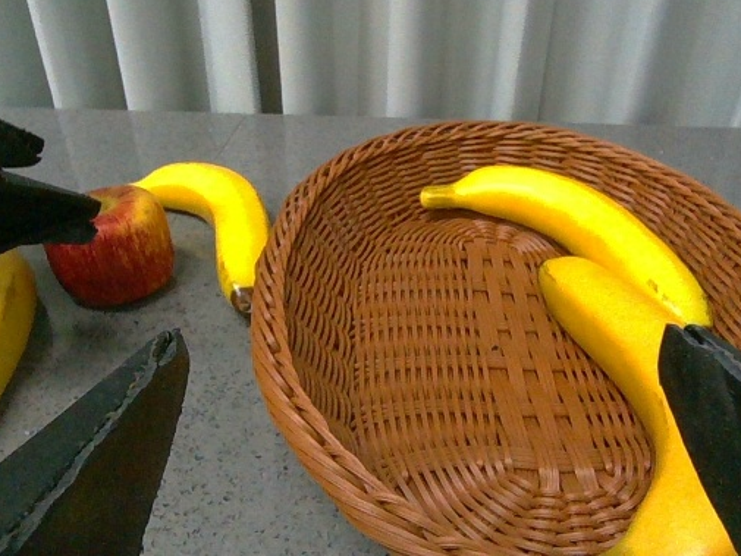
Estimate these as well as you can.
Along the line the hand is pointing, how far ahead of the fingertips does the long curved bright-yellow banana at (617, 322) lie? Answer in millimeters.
138 millimetres
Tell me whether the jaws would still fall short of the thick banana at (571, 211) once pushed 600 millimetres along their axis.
no
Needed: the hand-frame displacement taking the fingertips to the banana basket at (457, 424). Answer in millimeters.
right 36 millimetres, down 149 millimetres, forward 106 millimetres
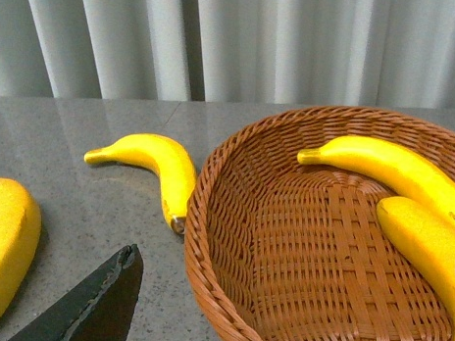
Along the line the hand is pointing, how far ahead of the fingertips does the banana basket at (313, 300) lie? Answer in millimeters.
113 millimetres
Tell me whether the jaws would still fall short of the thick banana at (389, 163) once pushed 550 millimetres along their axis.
no
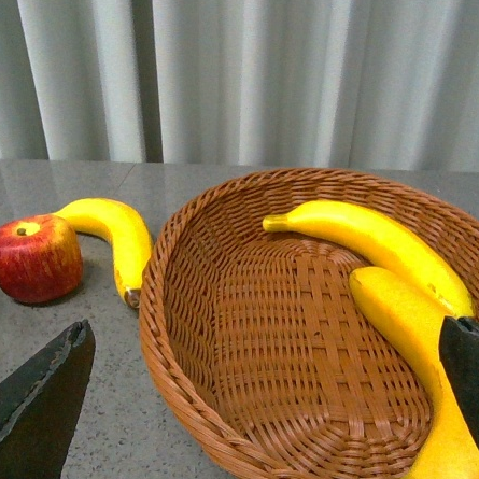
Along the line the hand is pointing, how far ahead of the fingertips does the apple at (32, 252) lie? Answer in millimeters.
201 millimetres
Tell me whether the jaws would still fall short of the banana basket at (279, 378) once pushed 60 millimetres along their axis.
yes
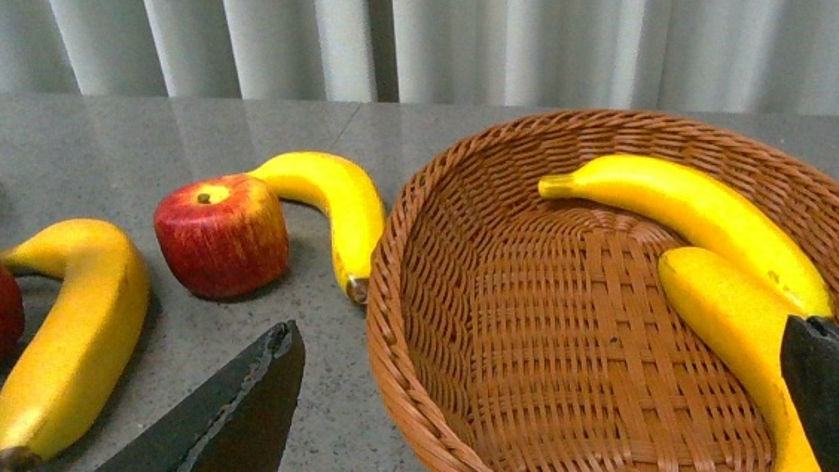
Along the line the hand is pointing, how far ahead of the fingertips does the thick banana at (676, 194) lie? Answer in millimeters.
251 millimetres
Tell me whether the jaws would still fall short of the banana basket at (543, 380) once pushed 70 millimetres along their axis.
yes
